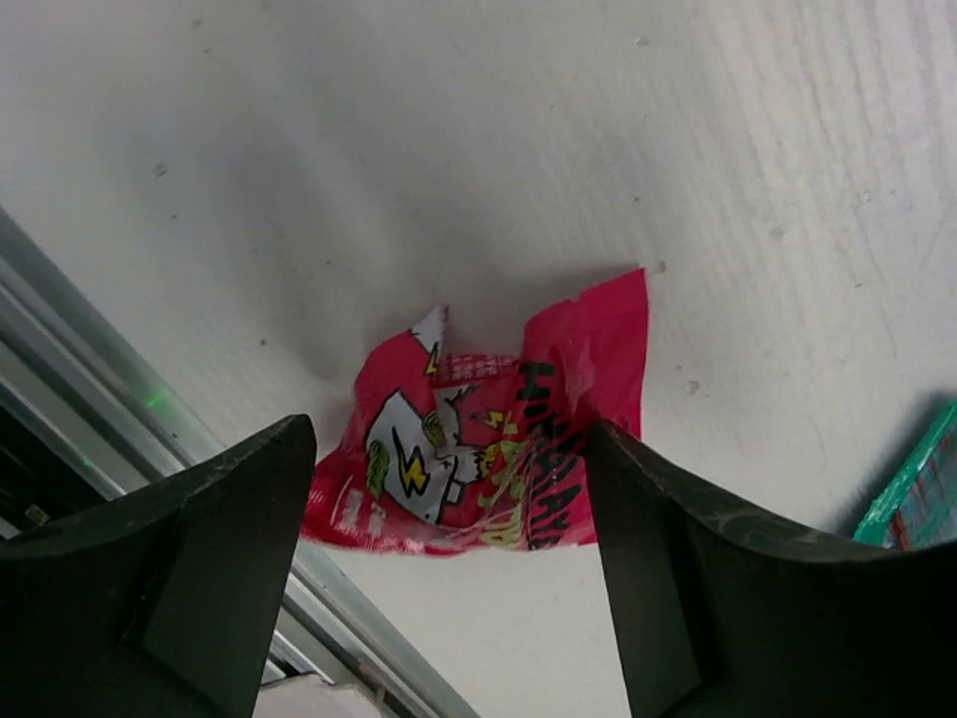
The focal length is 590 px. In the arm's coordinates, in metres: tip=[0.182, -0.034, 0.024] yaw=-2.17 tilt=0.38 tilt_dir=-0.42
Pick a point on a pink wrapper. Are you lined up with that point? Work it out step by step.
Pink wrapper: pixel (479, 433)
Where the gripper would land: (446, 430)
Error right in the image ≈ 0.009 m
Error up in the image ≈ 0.004 m
Image right, in the arm's axes = (cos(yaw), sin(yaw)) = (cos(-2.17), sin(-2.17)) = (-0.564, -0.826)
Image up, in the arm's axes = (-sin(yaw), cos(yaw)) = (0.826, -0.564)
Move = error right · image right + error up · image up = 0.009 · (-0.564, -0.826) + 0.004 · (0.826, -0.564) = (-0.002, -0.010) m
Goal = tip + move = (0.182, -0.034) + (-0.002, -0.010) = (0.180, -0.044) m
Distance to move = √((-0.002)² + (-0.010)²) = 0.010 m
Lined up (within 0.02 m)? 0.010 < 0.02, so yes
